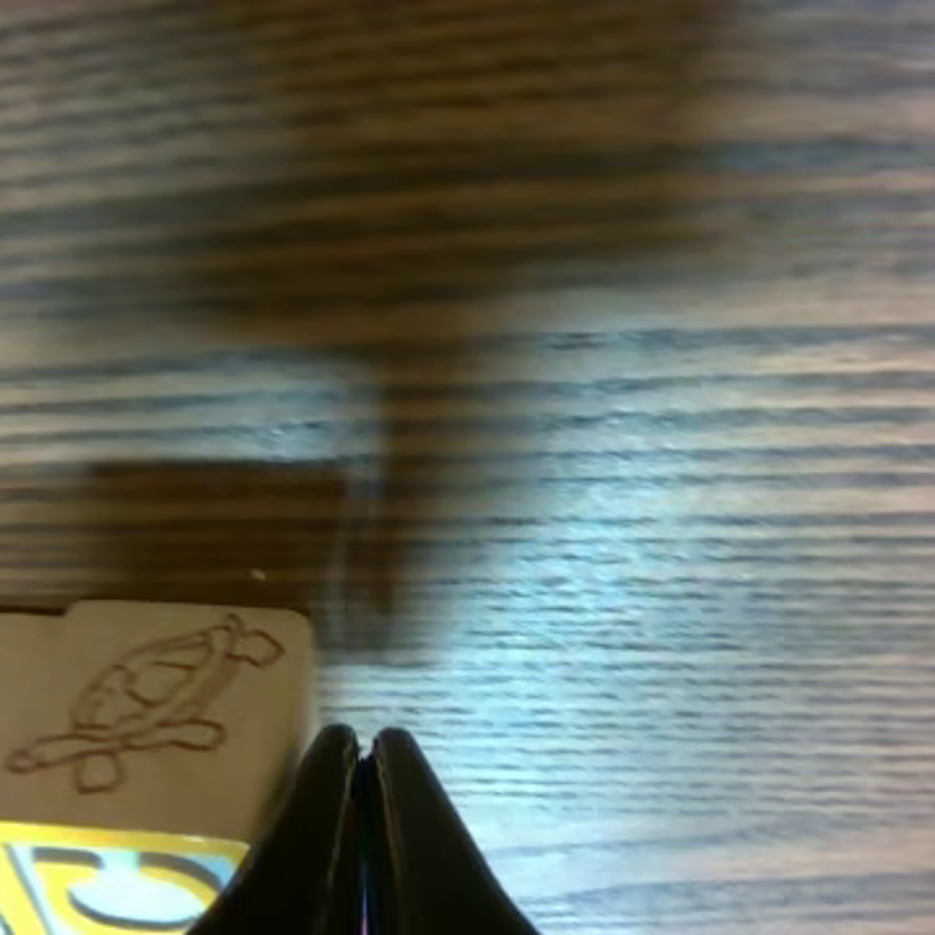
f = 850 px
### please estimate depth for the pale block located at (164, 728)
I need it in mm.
I'd estimate 87 mm.

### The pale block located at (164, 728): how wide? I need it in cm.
Around 3.0 cm, I'd say.

